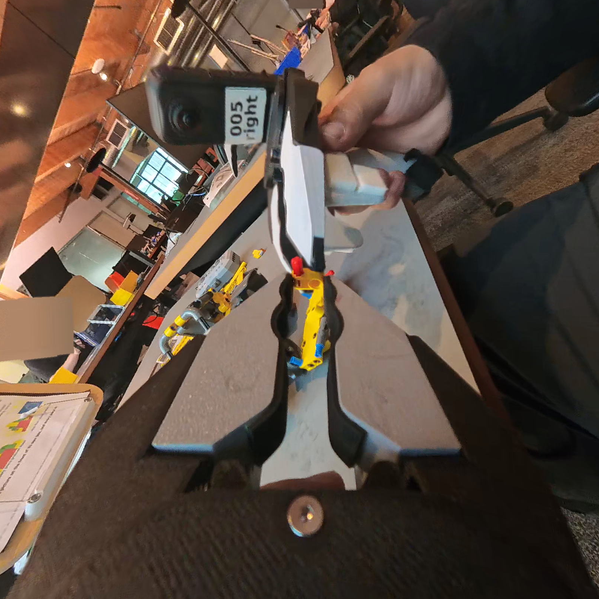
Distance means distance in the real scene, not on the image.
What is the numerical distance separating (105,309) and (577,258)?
93.51 inches

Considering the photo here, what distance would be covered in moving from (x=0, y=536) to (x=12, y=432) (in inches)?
7.07

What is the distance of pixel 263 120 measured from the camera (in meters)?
0.23

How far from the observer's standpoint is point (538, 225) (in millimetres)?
260

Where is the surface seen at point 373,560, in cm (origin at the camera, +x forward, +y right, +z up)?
(4.4, 1.1, -3.9)

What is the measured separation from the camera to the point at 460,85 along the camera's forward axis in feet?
0.69

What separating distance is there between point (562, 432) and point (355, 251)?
43.5cm

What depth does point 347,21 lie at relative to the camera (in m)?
2.28

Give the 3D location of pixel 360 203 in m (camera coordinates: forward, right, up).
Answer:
(0.170, 0.035, 0.054)

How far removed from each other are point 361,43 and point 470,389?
4.934 feet

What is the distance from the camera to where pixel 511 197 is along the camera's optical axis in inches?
41.26

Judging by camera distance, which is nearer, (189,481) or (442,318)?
(189,481)

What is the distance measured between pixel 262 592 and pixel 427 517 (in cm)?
2.7

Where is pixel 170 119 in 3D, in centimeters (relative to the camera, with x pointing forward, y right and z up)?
(20.7, -8.6, 12.1)

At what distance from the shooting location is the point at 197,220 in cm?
91.3

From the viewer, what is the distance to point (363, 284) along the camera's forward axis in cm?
24.6

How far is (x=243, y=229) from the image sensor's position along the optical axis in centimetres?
79.1

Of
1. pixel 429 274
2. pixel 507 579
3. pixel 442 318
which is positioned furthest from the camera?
pixel 429 274

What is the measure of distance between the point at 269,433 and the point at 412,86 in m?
0.23

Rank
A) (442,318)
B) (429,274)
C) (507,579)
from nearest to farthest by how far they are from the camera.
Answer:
(507,579)
(442,318)
(429,274)

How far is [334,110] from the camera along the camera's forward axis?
0.19 metres

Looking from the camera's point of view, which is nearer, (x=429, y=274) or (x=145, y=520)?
(x=145, y=520)
